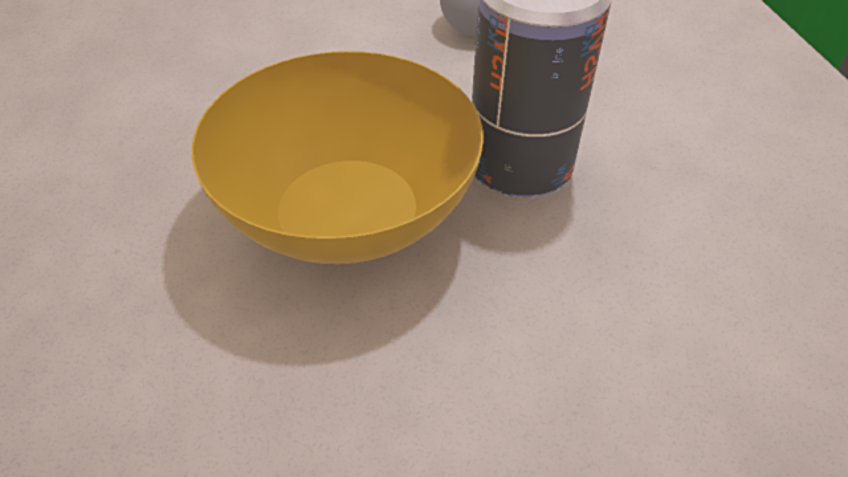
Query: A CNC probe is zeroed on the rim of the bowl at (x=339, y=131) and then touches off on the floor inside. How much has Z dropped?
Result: About 55 millimetres.
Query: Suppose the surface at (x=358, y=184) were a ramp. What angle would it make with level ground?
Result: About 0 degrees.
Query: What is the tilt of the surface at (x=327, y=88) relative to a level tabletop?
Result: About 65 degrees.
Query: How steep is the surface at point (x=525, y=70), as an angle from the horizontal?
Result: About 90 degrees.
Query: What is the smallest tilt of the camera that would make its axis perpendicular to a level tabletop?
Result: About 42 degrees.
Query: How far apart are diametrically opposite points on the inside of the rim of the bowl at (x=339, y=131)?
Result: About 148 millimetres.
